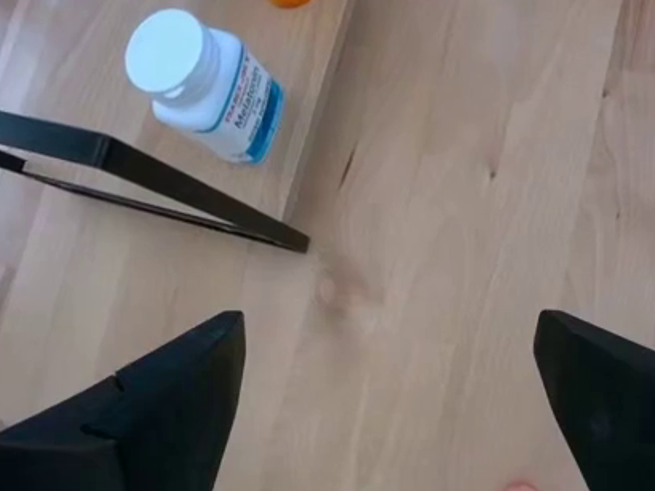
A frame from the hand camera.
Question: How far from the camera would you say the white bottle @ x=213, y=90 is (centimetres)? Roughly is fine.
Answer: 24 cm

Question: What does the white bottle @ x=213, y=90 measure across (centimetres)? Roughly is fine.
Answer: 5 cm

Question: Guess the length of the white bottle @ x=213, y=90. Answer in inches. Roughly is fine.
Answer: 3 in

